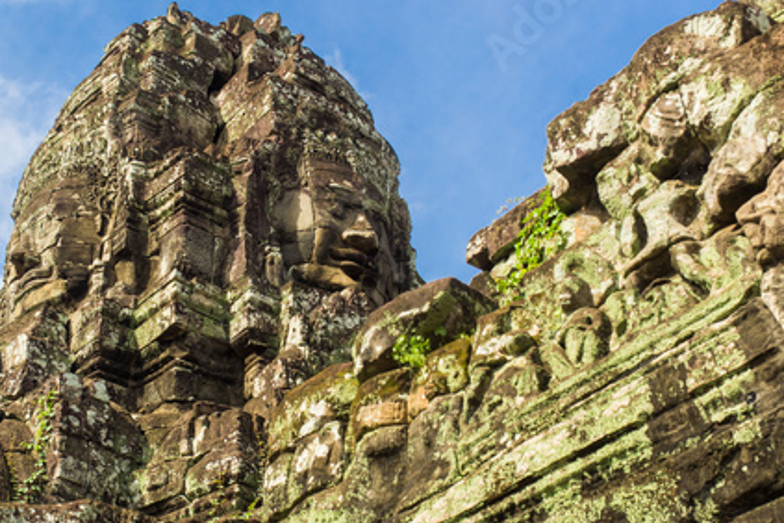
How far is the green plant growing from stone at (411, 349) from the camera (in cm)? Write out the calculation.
Edge pixels: (391, 350), (431, 350)
Actual span: about 21.1 cm
Apparent span = 431 - 391 = 40 px
Focal length: about 1070 px
Distance from the camera = focal length * actual span / apparent span = 1070 * 21.1 / 40 = 564.4 cm
